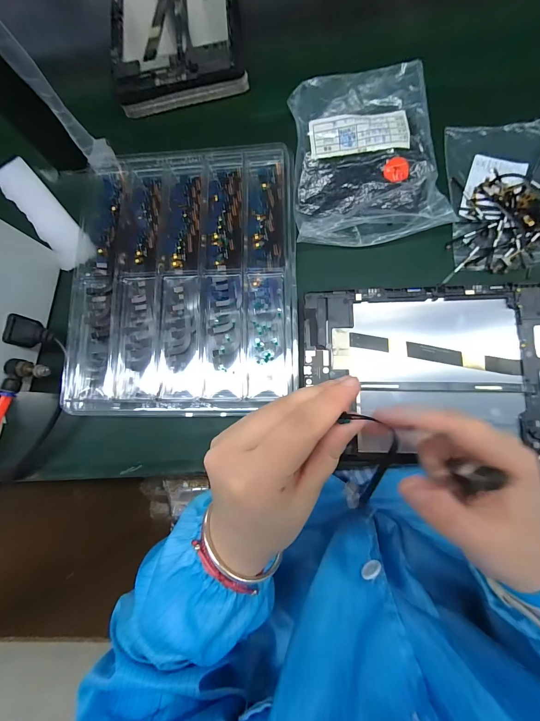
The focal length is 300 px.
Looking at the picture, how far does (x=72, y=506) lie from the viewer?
2.068 feet

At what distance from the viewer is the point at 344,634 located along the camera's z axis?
21.6 cm

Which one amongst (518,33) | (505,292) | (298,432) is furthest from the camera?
(518,33)

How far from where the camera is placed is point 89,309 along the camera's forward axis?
30.1 cm

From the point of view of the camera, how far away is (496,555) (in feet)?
0.49

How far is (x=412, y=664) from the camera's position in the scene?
0.612 ft

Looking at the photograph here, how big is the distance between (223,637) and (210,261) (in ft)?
0.98

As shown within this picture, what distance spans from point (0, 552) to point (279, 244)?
706mm

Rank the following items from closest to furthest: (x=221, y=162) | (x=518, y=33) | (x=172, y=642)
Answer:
1. (x=172, y=642)
2. (x=221, y=162)
3. (x=518, y=33)

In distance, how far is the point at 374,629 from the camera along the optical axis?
0.21 meters

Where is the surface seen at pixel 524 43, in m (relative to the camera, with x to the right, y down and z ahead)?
(0.295, -0.368, 0.343)

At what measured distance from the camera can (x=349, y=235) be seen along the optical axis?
30.1cm

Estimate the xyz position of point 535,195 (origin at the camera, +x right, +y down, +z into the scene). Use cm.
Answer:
(25.8, -16.0, 28.7)

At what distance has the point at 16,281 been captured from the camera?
11.68 inches

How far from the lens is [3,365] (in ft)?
0.94

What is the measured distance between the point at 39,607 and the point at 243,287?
27.63 inches

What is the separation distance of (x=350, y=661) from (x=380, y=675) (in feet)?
0.07

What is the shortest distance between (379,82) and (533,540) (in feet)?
1.35

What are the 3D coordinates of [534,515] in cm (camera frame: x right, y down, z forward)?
(13.7, 8.0, 15.3)

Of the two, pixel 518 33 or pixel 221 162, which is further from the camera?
pixel 518 33

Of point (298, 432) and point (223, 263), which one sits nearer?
point (298, 432)

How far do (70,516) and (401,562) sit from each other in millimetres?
666

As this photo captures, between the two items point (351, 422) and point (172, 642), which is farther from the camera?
point (172, 642)
